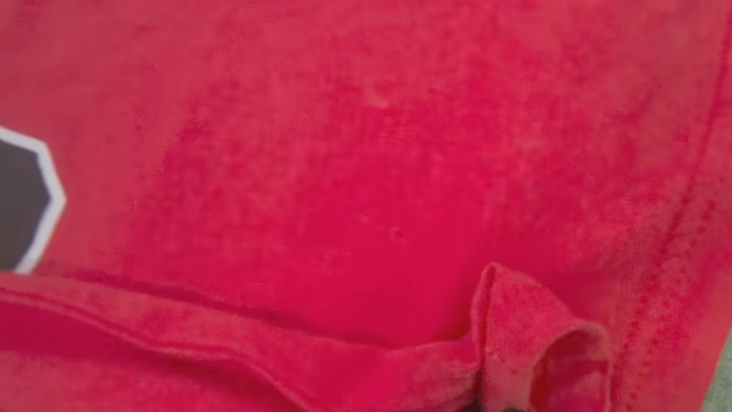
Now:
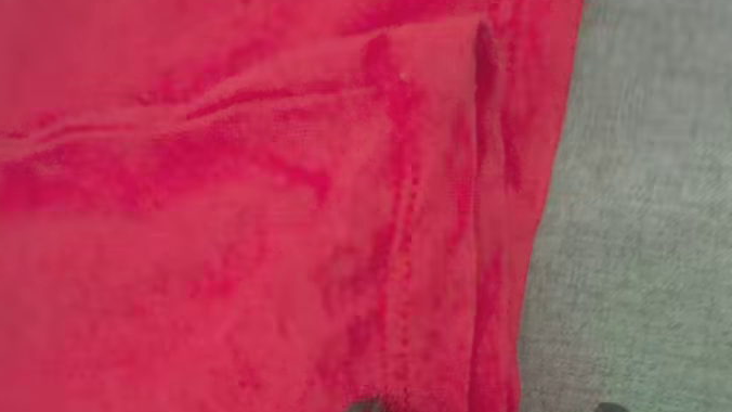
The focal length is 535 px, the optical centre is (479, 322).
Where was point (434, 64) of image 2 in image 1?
[592, 359]
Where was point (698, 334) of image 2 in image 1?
out of view
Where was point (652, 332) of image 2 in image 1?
out of view
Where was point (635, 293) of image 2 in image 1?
out of view
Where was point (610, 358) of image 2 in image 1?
out of view
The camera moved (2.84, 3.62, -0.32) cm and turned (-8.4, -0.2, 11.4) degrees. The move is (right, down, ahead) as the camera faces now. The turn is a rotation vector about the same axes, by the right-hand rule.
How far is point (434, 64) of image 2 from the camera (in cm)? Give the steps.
Same point in image 1: (592, 359)
Lens distortion: small
Without the rotation = (592, 359) rotated by (8.4, 0.2, -11.4) degrees = (592, 258)
Shift in y = 258 - 64 = 194 px
Pixels from centre = 258 - 322 = -64 px
Depth = (focal length * move down - pixels from centre * move ahead) / shift = (535 * 3.62 - (-64) * (-0.32)) / 194 = (1936.7 - 20.48) / 194 = 1916.22 / 194 = 9.9 cm
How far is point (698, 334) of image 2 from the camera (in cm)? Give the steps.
Same point in image 1: out of view, so can't triangulate
Estimated depth: about 10.7 cm
